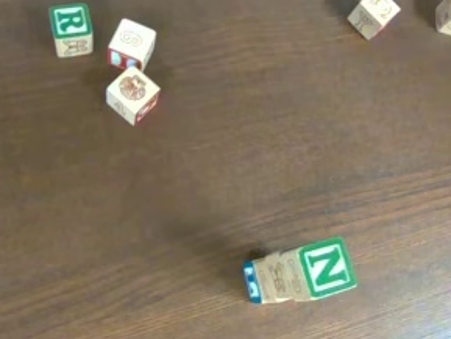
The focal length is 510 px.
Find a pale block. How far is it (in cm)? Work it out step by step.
Pixel: (133, 91)
Edges: (117, 79), (149, 111)
Size in pixels = √((149 - 117)² + (111 - 79)²) = 45 px
Physical size ≈ 3.5 cm
Depth = focal length × physical size / size in pixels = 510 × 3.5 / 45 = 39.7 cm
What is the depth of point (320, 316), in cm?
40.1
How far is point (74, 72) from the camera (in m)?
0.422
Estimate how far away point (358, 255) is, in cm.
42.3
